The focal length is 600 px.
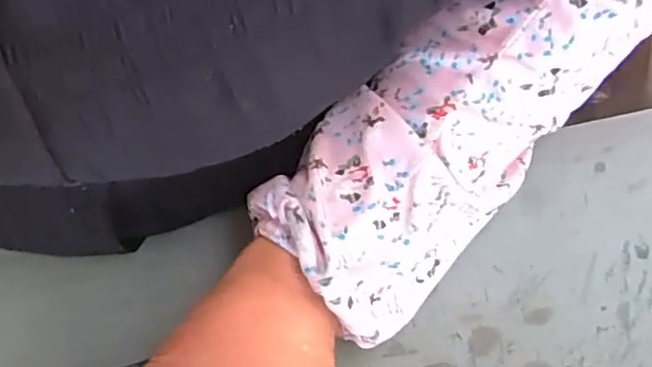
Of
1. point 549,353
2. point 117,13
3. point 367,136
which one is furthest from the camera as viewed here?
point 549,353

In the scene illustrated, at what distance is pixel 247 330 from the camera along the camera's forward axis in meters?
0.221

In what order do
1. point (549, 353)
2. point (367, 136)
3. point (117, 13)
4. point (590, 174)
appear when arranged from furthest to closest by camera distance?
point (590, 174), point (549, 353), point (367, 136), point (117, 13)

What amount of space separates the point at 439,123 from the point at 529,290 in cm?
11.4

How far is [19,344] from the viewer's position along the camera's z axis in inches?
11.75

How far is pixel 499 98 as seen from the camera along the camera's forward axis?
0.256m

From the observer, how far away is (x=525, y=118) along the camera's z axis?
0.261 meters

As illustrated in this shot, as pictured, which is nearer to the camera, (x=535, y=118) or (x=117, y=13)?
(x=117, y=13)

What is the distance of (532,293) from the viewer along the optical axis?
0.305 metres

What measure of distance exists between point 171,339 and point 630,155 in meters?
0.259

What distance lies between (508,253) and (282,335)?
14.2cm

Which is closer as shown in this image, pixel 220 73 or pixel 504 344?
pixel 220 73

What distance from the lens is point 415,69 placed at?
263 millimetres

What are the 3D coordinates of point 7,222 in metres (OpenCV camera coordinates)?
(-0.143, 0.018, 0.270)

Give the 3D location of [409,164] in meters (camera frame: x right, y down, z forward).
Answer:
(0.034, -0.006, 0.244)

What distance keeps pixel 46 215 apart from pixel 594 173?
277mm

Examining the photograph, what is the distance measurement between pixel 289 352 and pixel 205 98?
0.097m

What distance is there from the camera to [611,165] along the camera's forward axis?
328mm

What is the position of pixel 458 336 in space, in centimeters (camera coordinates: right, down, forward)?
(6.8, 7.9, 29.9)

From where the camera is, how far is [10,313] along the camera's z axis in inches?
11.90

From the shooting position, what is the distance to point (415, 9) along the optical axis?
0.208 meters

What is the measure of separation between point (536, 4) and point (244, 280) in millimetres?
163

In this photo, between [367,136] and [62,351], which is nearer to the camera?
[367,136]
